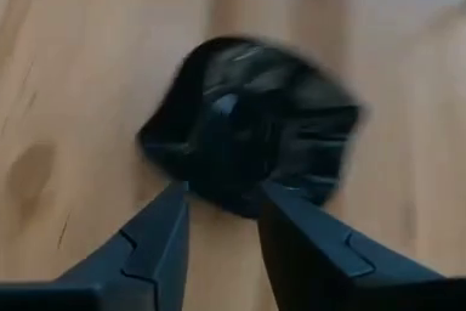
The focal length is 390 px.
In the gripper's forward direction, the gap from the tips to the rounded plate at <262, 117> measures 7.2 centimetres.
Compared with the fingertips, the rounded plate at <262, 117> sits off to the side by 2.2 centimetres right.
